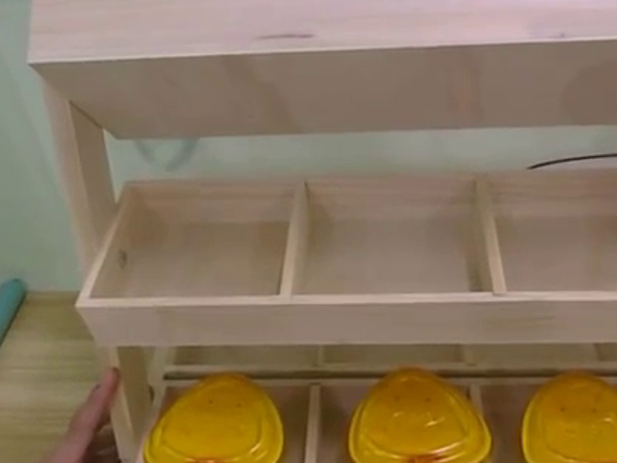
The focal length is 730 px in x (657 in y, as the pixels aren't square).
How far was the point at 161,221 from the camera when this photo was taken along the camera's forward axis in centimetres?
54.5

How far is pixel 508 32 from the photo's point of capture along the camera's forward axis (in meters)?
0.377

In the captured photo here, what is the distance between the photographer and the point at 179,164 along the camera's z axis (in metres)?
0.649

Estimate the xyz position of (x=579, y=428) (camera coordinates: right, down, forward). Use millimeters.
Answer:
(183, 147, 487)

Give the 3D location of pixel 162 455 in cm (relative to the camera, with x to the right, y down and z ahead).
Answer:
(-9.7, 16.6, 49.0)

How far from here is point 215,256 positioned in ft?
1.746

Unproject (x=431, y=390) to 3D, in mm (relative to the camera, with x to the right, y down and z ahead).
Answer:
(88, 125, 514)

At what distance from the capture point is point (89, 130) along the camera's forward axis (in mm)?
477

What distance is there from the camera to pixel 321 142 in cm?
64.6

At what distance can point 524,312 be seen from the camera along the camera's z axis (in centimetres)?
43.1

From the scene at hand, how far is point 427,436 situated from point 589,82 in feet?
0.907

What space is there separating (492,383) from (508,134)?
0.784ft

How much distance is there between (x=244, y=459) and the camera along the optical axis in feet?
1.613

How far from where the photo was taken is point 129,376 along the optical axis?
1.798 feet

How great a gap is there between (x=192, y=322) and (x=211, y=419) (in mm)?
102
